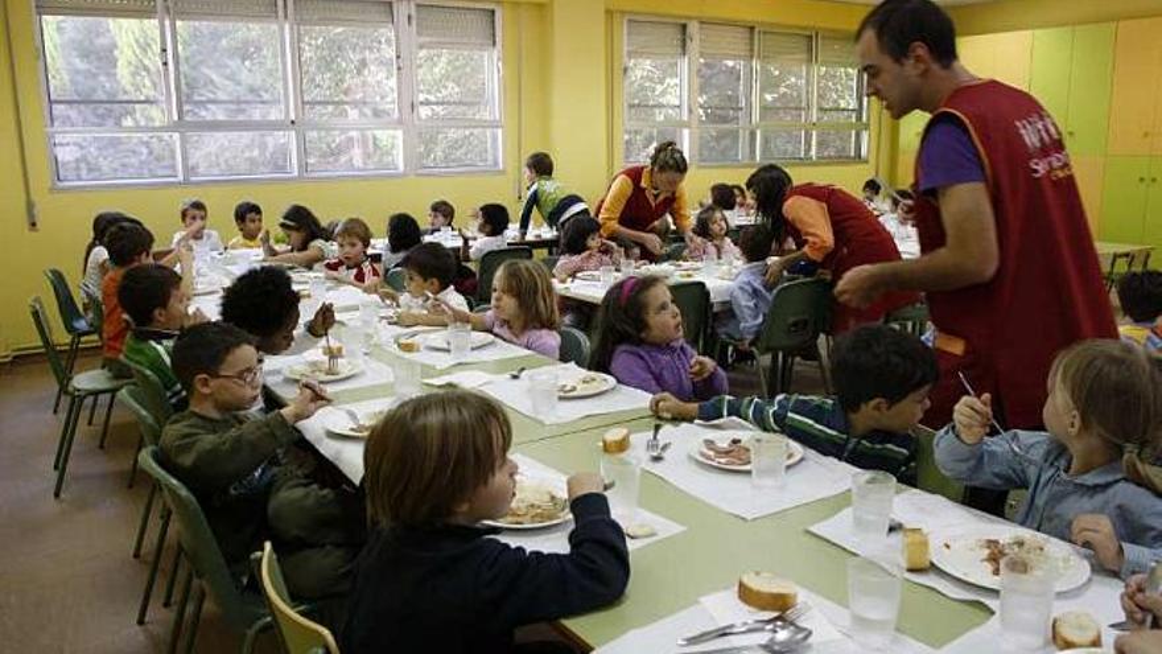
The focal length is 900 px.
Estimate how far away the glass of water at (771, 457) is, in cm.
195.8
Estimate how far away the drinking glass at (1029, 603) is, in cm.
133.4
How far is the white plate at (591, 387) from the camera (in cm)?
275.0
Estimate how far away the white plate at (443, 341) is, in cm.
348.8
